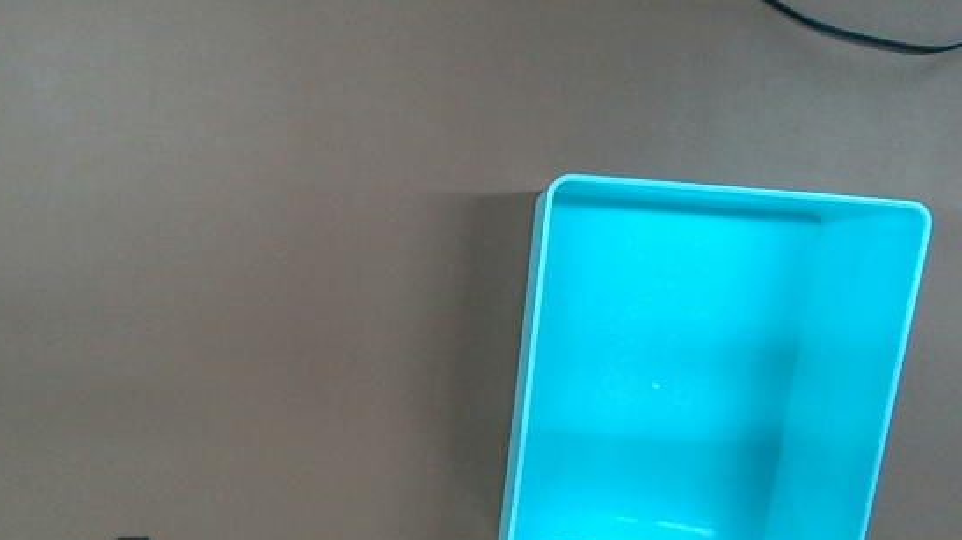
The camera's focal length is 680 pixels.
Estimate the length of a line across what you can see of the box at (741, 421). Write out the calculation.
Actual size ≈ 25.1 cm
Edge pixels: (516, 396), (885, 437)
Size in the image = √((885 − 516)² + (437 − 396)²) = 371 px
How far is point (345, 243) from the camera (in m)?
0.536
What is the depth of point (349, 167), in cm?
52.7
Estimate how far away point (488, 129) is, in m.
0.519
